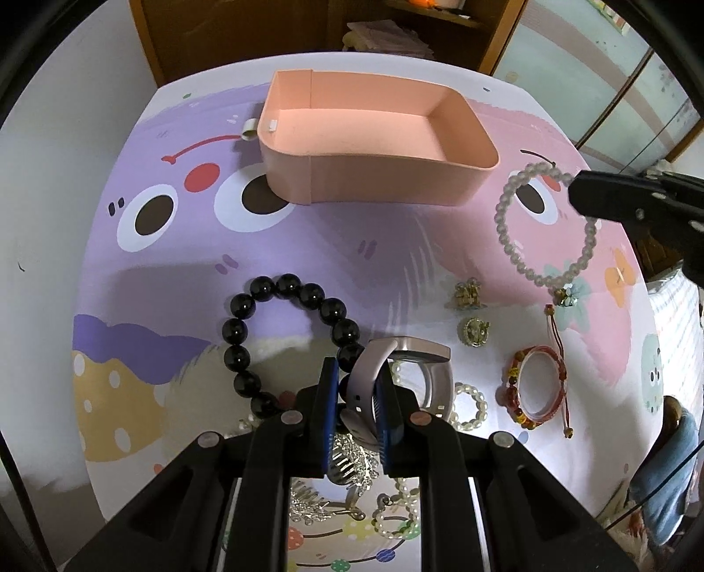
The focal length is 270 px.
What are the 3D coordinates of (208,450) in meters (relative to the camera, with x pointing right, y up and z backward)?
(-0.040, -0.042, -0.060)

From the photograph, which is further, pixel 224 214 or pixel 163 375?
pixel 224 214

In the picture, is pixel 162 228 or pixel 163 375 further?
pixel 162 228

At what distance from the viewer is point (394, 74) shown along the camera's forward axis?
266 millimetres

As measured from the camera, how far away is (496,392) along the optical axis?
0.155 m

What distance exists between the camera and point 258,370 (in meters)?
0.147

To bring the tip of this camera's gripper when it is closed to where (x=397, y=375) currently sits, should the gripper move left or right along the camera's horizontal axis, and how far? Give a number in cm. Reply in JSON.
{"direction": "right", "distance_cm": 2.8}

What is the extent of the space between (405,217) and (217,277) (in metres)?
0.137

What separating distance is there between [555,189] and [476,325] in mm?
224

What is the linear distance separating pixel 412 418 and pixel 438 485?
0.027 m

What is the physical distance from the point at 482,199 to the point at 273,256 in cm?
17.9

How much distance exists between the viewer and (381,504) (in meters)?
0.127

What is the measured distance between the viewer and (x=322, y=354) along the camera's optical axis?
0.153m

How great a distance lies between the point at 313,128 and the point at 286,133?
2.5cm

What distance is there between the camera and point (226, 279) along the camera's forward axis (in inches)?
6.36

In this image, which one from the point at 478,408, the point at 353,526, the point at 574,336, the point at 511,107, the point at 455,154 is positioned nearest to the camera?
the point at 353,526

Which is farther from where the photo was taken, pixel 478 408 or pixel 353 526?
pixel 478 408

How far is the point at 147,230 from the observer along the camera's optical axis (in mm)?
167

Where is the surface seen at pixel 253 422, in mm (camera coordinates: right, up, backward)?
(-55, -70, -135)

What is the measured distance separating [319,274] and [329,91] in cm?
18.1

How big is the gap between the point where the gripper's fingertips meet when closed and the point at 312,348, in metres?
0.033

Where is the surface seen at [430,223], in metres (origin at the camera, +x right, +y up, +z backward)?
(0.059, 0.056, -0.189)

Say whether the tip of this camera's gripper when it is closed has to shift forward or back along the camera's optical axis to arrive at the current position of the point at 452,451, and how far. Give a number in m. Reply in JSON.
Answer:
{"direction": "back", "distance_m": 0.069}

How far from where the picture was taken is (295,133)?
0.204 m

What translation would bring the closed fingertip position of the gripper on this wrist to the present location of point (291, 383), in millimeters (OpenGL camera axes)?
(-33, -13, -16)

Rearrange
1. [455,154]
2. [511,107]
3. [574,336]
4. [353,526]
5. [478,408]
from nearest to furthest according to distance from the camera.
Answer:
[353,526]
[478,408]
[574,336]
[455,154]
[511,107]

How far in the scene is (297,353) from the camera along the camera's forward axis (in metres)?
0.152
